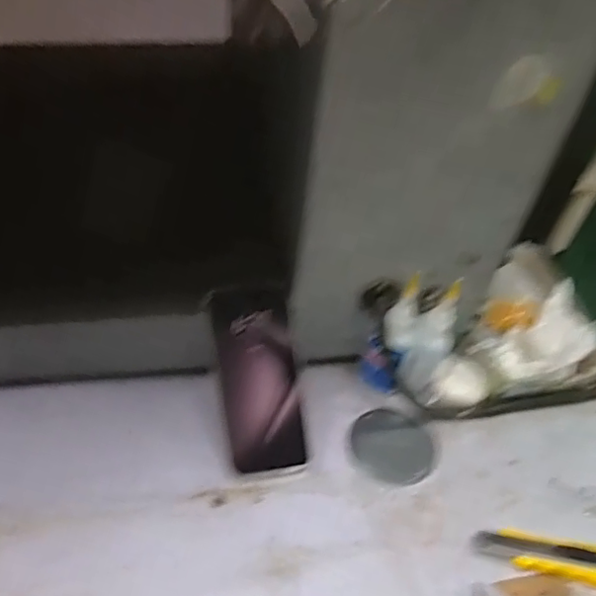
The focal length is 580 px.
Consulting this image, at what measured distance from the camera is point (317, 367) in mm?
587

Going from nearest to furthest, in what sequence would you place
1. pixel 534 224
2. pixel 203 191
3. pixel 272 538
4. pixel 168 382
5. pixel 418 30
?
pixel 418 30, pixel 272 538, pixel 168 382, pixel 534 224, pixel 203 191

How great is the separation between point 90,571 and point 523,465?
39.9 cm

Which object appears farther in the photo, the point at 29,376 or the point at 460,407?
the point at 460,407

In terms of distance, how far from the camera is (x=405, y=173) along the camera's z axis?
1.536ft

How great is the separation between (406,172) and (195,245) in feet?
1.316

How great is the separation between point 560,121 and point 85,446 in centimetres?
44.4

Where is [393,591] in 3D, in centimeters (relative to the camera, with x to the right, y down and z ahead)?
(7.7, 23.5, 43.2)

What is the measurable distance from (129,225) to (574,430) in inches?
22.18

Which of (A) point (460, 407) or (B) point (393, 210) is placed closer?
(B) point (393, 210)

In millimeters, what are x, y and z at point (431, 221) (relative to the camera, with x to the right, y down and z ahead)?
(104, -53, 504)

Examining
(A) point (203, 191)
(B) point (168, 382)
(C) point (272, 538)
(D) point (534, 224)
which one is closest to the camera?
(C) point (272, 538)

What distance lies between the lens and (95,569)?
0.421 meters

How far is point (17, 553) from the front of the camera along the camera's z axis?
1.390ft

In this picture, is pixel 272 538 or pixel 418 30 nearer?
pixel 418 30

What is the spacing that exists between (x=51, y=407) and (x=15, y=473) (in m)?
0.068

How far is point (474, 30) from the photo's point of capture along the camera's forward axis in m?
0.399

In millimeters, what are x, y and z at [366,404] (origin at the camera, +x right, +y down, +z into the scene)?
(66, 110, 572)

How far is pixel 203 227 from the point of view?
2.652 ft

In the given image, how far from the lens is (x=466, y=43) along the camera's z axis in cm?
40.6

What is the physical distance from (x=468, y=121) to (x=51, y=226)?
479 millimetres

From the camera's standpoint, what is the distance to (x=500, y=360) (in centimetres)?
56.2

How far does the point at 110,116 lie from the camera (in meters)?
0.751
